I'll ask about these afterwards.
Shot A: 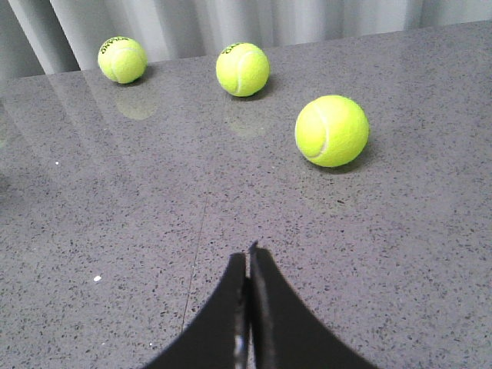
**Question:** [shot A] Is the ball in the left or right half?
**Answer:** right

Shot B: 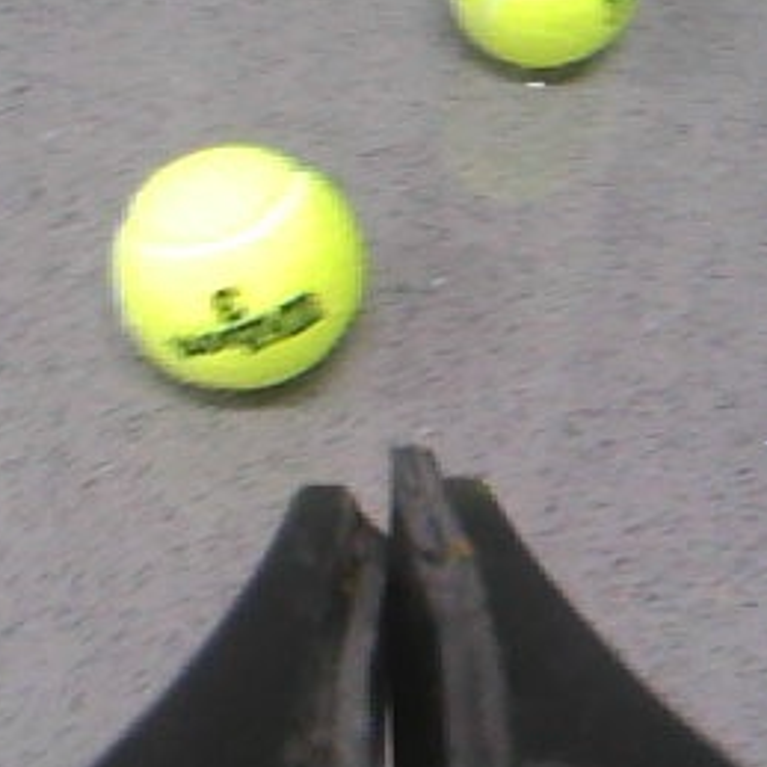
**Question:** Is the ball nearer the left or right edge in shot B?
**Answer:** left

